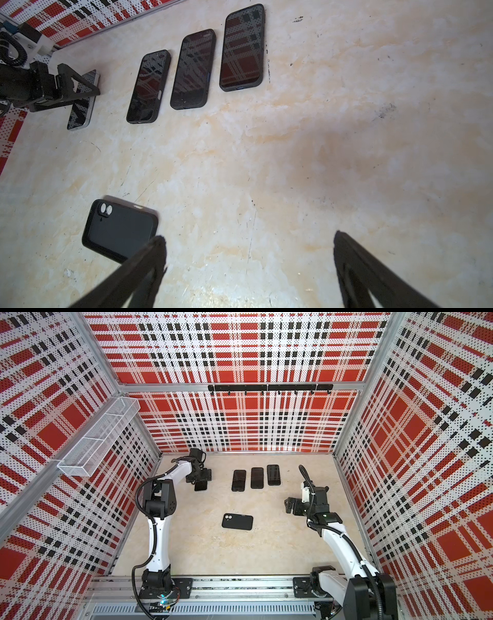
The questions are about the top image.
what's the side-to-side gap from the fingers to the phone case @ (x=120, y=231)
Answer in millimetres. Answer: 211 left
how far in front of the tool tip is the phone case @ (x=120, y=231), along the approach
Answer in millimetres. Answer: 138
